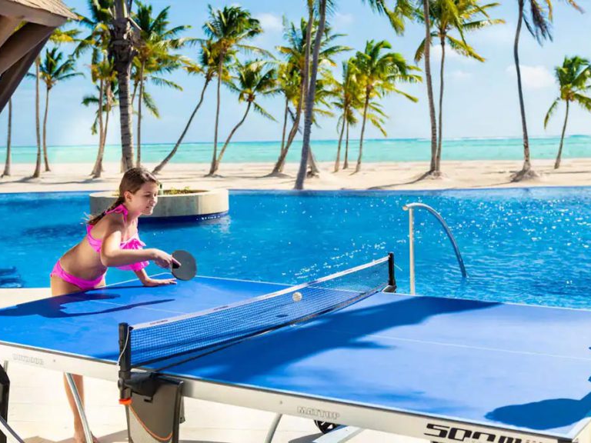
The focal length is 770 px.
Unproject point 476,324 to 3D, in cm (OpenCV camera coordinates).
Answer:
(80, 45, 339)

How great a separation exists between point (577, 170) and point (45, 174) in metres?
31.5

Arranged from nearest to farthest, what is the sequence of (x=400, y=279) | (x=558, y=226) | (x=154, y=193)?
1. (x=154, y=193)
2. (x=400, y=279)
3. (x=558, y=226)

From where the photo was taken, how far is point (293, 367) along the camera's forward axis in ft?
9.16

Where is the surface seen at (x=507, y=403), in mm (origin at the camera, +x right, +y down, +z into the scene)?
(635, 545, 2294)

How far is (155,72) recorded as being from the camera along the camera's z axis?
46.2 metres

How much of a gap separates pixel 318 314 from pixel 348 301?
0.27m

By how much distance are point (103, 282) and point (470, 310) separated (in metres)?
2.21

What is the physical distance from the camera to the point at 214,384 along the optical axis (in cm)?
263

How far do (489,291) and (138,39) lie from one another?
1349 centimetres

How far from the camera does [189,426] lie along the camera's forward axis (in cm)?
451

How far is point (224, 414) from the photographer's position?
185 inches

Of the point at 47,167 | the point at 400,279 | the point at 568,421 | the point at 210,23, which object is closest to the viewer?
the point at 568,421

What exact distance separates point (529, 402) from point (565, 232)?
1342 cm

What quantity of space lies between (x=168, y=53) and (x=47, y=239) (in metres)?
25.2

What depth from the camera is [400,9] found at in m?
29.4

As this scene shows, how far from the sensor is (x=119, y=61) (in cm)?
2004

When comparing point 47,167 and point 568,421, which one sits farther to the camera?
point 47,167

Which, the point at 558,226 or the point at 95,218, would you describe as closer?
the point at 95,218

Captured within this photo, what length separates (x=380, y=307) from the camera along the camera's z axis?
3792 millimetres

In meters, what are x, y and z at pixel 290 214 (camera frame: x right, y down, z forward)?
(-0.12, -0.19, 19.58)

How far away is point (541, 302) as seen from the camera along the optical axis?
30.9 ft

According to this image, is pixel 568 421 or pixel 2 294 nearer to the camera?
pixel 568 421
